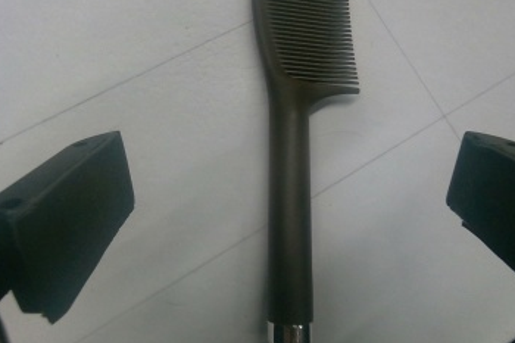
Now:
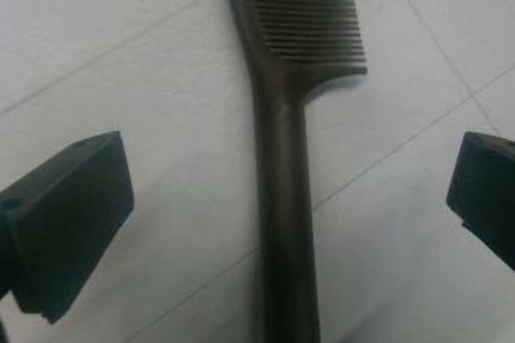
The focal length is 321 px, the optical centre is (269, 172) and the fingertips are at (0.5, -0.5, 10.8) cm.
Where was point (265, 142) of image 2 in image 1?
[276, 140]
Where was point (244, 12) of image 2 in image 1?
[266, 40]
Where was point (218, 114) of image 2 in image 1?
[240, 117]
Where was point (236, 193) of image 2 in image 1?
[250, 181]
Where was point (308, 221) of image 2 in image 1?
[308, 209]
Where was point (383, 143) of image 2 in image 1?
[371, 149]
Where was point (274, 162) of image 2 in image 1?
[283, 156]
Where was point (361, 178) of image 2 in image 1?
[352, 176]
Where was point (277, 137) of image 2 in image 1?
[286, 137]
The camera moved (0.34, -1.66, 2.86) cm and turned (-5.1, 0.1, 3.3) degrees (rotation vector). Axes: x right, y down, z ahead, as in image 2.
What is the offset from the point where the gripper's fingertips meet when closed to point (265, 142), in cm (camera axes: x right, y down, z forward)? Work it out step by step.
In image 1: (276, 140)
Lens distortion: small
With the camera's turn undone = (276, 140) rotated by (5.1, -0.1, -3.3) degrees = (273, 110)
Disparity in y = 110 - 142 = -32 px
Pixels from centre = 110 - 172 = -62 px
Depth = (focal length * move down - pixels from centre * move ahead) / disparity = (321 * (-1.66) - (-62) * 2.86) / (-32) = (-532.86 - (-177.32)) / (-32) = -355.54 / (-32) = 11.1 cm
Right of the camera = (x - centre x) * depth / focal length = (265 - 269) * 11.1 / 321 = -0.1 cm
Down from the camera = (y - centre y) * depth / focal length = (142 - 172) * 11.1 / 321 = -1.0 cm
Offset = (right, down, depth) - fingertips = (-0.1, -1.0, 11.1) - (0.5, -0.5, 10.8) = (-0.6, -0.5, 0.3) cm
If I closed now, would that point be between the fingertips? yes
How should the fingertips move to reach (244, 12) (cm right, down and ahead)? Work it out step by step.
In image 1: (266, 40)
Lens distortion: small, but the point shifts too little to triangulate reliably
Estimated depth: about 11.2 cm
Right of the camera = (x - centre x) * depth / focal length = (244 - 269) * 11.2 / 321 = -0.9 cm
Down from the camera = (y - centre y) * depth / focal length = (12 - 172) * 11.2 / 321 = -5.6 cm
Offset = (right, down, depth) - fingertips = (-0.9, -5.6, 11.2) - (0.5, -0.5, 10.8) = (-1.4, -5.1, 0.4) cm
If I closed now, would that point be between the fingertips? no
